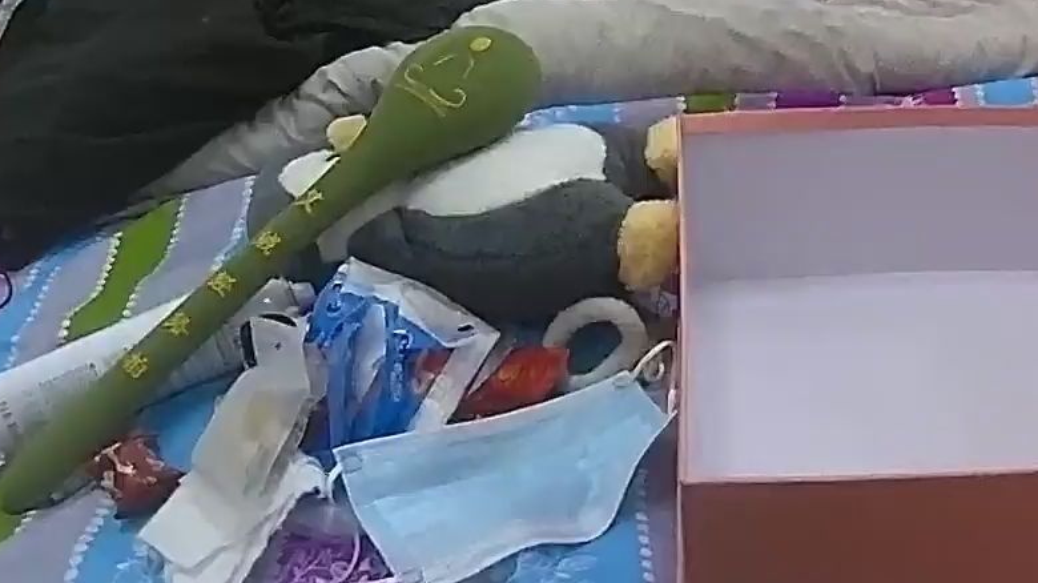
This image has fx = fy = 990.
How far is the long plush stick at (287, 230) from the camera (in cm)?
64.0
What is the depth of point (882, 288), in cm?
58.6
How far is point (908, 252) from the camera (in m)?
0.58
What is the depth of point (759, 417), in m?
0.52
